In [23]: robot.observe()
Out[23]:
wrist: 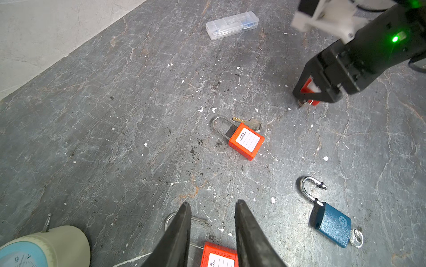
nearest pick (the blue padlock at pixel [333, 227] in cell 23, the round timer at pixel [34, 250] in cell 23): the round timer
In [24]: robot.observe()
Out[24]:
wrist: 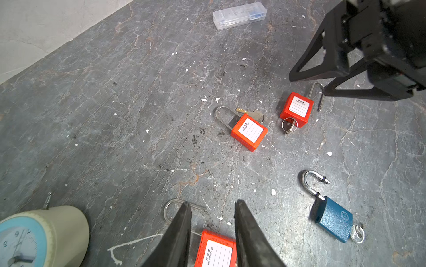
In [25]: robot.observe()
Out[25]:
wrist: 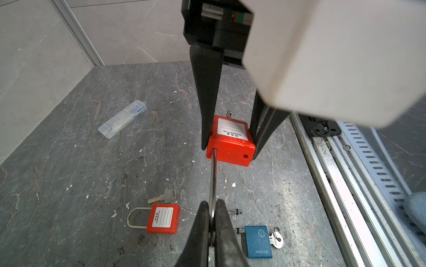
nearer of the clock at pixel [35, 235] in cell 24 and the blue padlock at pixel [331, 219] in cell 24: the clock
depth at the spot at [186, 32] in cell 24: 34.7 cm
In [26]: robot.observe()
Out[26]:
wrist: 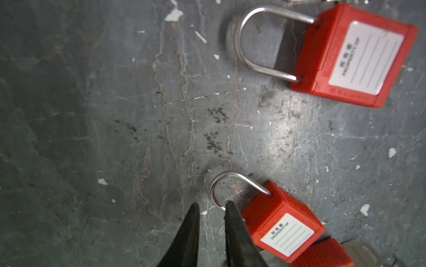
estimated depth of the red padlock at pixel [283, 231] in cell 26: 10.6 cm
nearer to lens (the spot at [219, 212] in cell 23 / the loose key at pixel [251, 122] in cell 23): the spot at [219, 212] in cell 23
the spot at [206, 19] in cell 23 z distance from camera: 39.0 cm
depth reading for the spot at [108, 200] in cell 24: 21.3 cm
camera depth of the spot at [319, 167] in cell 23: 23.9 cm
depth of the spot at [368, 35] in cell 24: 12.9 cm
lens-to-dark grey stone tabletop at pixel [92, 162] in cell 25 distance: 34.2 cm
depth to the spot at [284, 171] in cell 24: 22.8 cm
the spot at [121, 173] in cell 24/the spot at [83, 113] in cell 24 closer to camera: the spot at [121, 173] in cell 24
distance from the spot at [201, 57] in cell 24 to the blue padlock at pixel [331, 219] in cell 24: 33.1 cm
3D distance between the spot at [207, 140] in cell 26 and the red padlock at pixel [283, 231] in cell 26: 8.1 cm
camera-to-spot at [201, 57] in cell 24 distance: 31.8 cm
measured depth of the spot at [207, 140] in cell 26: 10.2 cm
